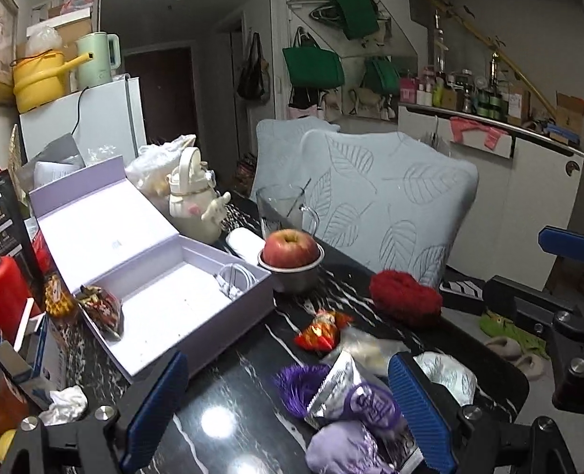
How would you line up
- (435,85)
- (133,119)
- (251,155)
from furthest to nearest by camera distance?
(251,155), (435,85), (133,119)

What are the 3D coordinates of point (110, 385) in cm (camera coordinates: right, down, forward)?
(-22.1, 17.3, 26.8)

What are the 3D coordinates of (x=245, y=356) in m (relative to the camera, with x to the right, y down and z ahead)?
(-0.056, 0.141, 0.322)

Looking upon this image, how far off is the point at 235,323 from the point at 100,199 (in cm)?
39.6

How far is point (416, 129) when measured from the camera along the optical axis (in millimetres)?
1576

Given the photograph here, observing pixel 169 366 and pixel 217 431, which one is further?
pixel 217 431

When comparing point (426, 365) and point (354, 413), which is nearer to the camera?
point (354, 413)

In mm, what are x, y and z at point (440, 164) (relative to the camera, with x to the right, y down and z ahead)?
(280, -145, 493)

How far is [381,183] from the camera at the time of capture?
590 millimetres

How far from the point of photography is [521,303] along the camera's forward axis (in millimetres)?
95

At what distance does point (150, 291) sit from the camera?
1.409 feet

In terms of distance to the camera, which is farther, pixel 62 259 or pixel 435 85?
pixel 435 85

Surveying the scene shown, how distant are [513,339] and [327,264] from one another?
1286 mm

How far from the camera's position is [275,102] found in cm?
196.3

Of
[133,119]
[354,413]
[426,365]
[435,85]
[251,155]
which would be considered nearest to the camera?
[354,413]

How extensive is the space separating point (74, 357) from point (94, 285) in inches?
4.58

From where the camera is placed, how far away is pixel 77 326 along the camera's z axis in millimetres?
357

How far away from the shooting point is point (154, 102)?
3.228 m

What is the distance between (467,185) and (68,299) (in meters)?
0.677

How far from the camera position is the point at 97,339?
0.325 meters

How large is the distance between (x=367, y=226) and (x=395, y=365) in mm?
519

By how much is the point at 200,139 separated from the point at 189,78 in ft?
2.951

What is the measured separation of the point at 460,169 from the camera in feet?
1.449
